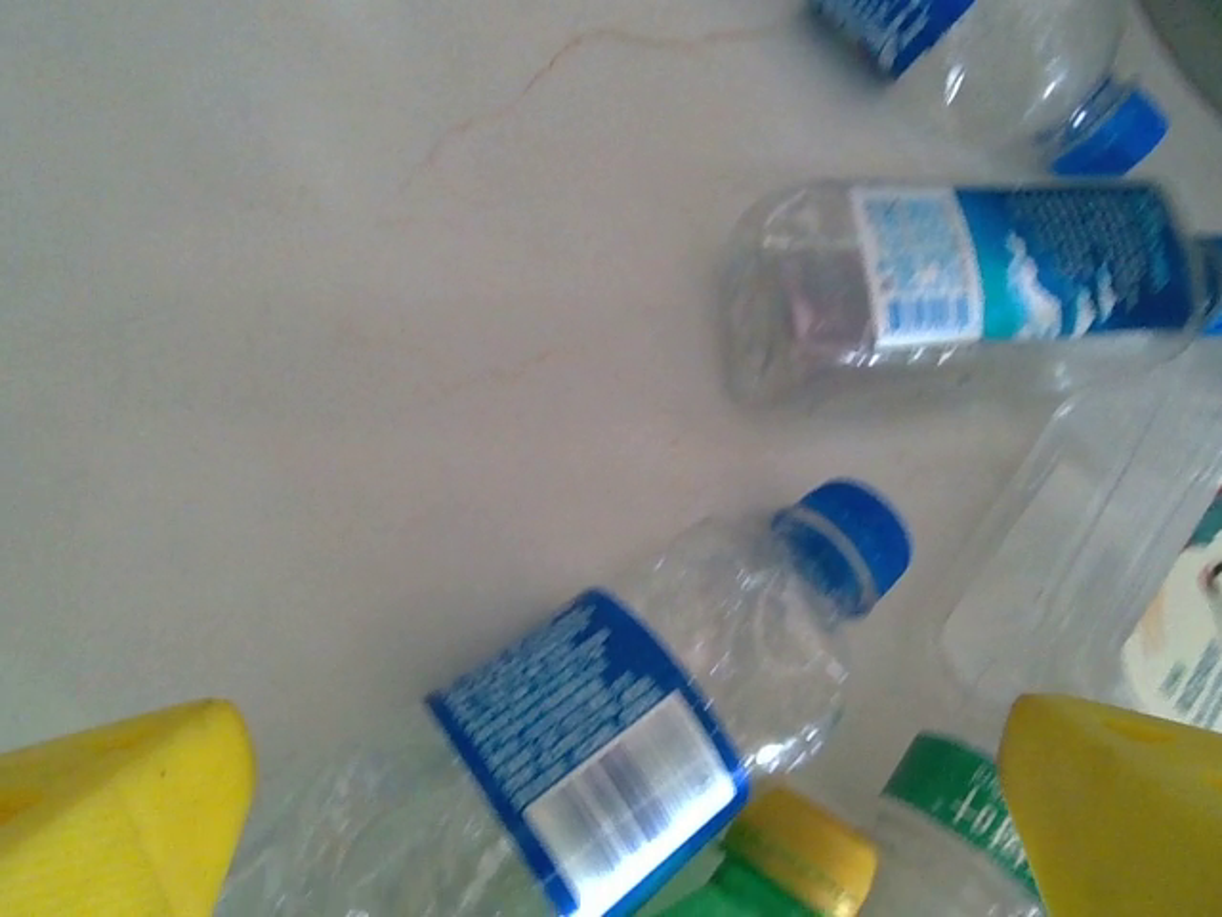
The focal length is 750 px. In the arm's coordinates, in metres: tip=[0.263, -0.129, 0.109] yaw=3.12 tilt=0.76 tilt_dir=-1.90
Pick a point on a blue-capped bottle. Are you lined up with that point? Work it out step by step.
Blue-capped bottle: at (548, 784)
Spot straight below the gripper: (563, 717)
Offset right in the image ~ -0.003 m
Offset up in the image ~ -0.010 m
Image right, in the arm's axes = (cos(yaw), sin(yaw)) = (cos(3.12), sin(3.12)) = (-1.000, 0.022)
Image up, in the arm's axes = (-sin(yaw), cos(yaw)) = (-0.022, -1.000)
Move = offset right * image right + offset up * image up = -0.003 * (-1.000, 0.022) + (-0.010) * (-0.022, -1.000) = (0.003, 0.010) m
Target = tip + move = (0.263, -0.129) + (0.003, 0.010) = (0.266, -0.119) m
Length of the move = sqrt(0.003**2 + 0.010**2) = 0.010 m
Lined up (within 0.02 m)? 0.010 < 0.02, so yes
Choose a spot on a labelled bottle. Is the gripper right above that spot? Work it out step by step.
Labelled bottle: at (1045, 287)
Spot straight below the gripper: (563, 717)
Offset right in the image ~ 0.119 m
Offset up in the image ~ 0.096 m
Image right, in the arm's axes = (cos(yaw), sin(yaw)) = (cos(3.12), sin(3.12)) = (-1.000, 0.022)
Image up, in the arm's axes = (-sin(yaw), cos(yaw)) = (-0.022, -1.000)
Move = offset right * image right + offset up * image up = 0.119 * (-1.000, 0.022) + 0.096 * (-0.022, -1.000) = (-0.121, -0.093) m
Target = tip + move = (0.263, -0.129) + (-0.121, -0.093) = (0.142, -0.222) m
Length of the move = sqrt((-0.121)**2 + (-0.093)**2) = 0.153 m
Lined up (within 0.02 m)? 0.153 >= 0.02, so no
